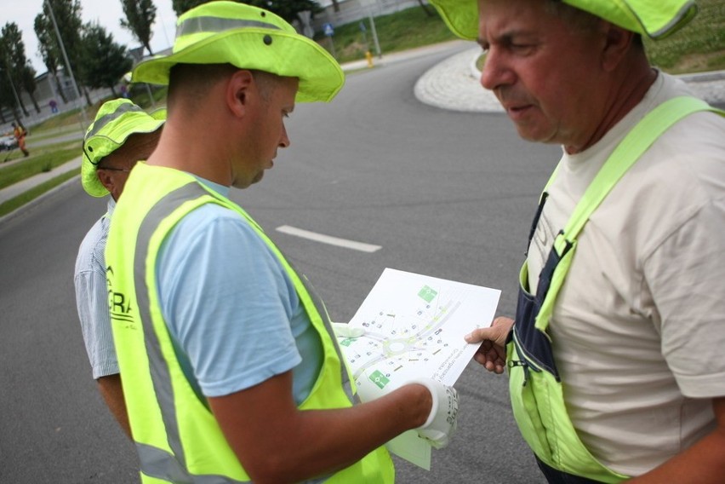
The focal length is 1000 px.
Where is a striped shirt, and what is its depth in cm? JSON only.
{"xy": [95, 297], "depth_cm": 244.1}
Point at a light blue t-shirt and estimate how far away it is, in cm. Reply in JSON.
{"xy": [233, 305], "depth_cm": 172.5}
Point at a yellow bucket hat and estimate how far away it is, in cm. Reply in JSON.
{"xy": [112, 136], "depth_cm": 273.9}
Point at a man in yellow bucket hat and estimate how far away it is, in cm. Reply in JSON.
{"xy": [101, 181], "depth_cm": 283.7}
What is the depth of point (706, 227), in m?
1.641
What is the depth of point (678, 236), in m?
1.659
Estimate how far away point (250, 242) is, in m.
1.763
